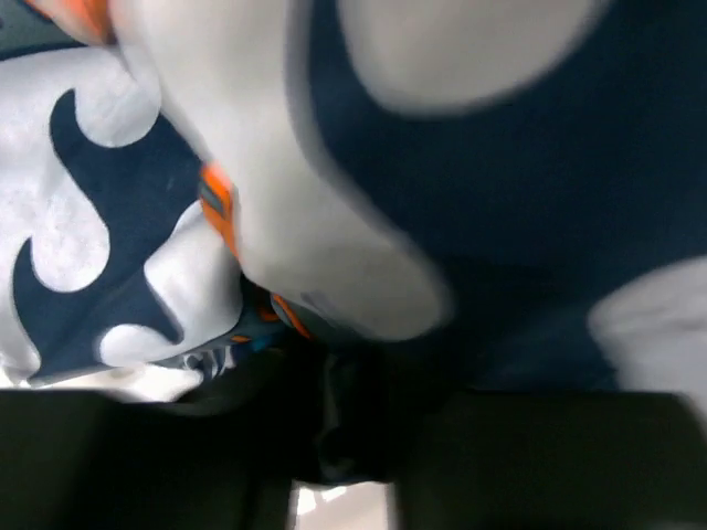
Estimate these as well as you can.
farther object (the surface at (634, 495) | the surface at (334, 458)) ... surface at (334, 458)
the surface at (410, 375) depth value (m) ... 0.087
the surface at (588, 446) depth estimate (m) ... 0.031
